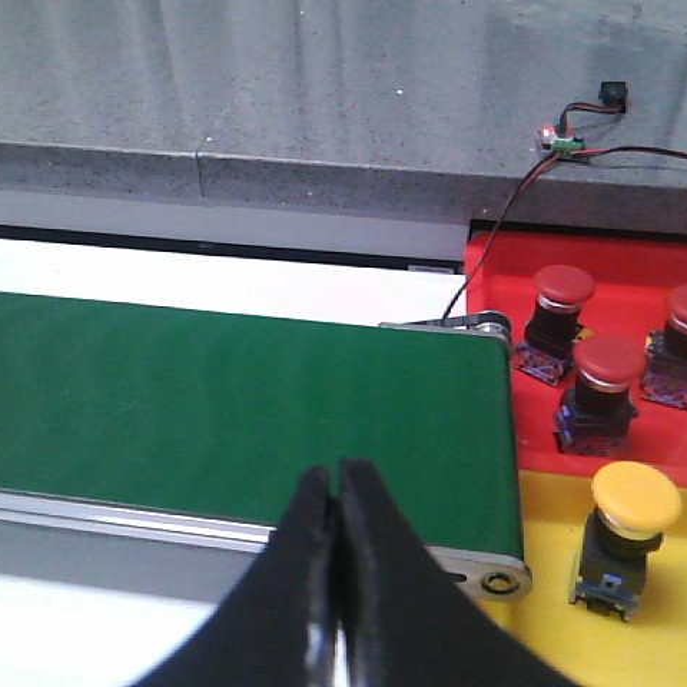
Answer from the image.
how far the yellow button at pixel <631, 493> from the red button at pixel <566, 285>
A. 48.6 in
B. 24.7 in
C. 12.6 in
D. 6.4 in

D

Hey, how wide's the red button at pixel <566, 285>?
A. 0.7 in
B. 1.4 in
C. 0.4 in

B

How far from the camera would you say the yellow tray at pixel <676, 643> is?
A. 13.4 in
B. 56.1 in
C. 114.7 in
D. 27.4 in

A

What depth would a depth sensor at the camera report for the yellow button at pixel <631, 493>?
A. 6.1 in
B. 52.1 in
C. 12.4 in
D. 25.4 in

C

